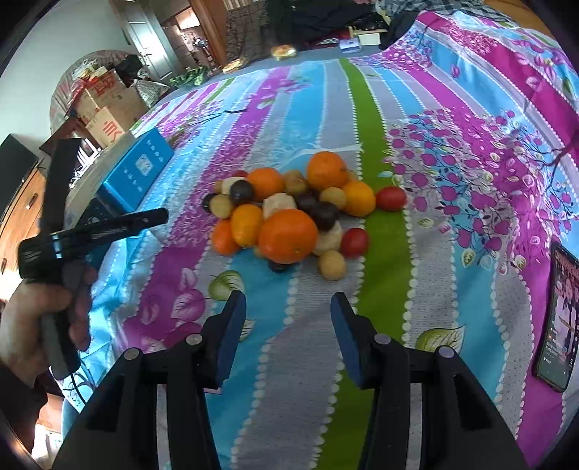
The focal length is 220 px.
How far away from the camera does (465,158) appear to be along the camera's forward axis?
219 mm

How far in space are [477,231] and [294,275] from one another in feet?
0.64

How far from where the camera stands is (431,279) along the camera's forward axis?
158 millimetres

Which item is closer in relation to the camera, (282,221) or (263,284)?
(282,221)

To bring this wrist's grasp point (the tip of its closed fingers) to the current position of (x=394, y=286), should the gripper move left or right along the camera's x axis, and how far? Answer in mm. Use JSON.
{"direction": "right", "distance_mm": 83}

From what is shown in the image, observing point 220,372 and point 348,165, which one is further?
point 348,165

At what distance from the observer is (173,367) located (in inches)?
2.33

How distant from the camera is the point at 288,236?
0.543ft

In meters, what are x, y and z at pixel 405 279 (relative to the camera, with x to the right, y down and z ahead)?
(0.095, 0.032, 0.161)

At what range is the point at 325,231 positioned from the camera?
0.19m

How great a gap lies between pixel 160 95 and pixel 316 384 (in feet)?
7.76

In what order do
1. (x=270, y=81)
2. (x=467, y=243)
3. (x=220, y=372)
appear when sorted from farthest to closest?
(x=270, y=81)
(x=467, y=243)
(x=220, y=372)

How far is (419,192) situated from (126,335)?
14.66 inches

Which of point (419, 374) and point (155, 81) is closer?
point (419, 374)

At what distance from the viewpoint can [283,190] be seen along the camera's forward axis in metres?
0.23

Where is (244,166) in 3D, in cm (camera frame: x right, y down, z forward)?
(-6.8, -11.2, 32.2)

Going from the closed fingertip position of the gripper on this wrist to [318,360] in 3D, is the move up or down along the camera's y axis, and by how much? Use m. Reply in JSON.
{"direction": "down", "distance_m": 0.055}

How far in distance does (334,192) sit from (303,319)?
0.372 feet

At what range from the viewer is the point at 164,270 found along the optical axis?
243mm

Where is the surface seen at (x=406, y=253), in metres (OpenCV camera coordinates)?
(0.107, 0.012, 0.181)

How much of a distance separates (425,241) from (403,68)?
628 mm

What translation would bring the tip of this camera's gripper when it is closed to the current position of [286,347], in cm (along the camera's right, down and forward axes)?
(-0.3, 4.5, 2.6)

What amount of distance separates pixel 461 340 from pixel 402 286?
0.238ft

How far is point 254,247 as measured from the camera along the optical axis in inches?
8.64

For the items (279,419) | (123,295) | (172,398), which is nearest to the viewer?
(172,398)

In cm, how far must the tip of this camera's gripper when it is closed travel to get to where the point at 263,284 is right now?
7.9

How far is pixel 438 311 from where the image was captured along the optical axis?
0.14m
